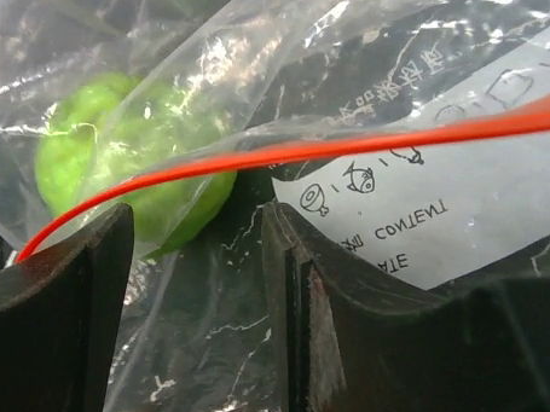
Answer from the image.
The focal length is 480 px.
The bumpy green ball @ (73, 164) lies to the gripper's left.
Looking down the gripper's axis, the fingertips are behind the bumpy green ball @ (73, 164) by 0.03 meters.
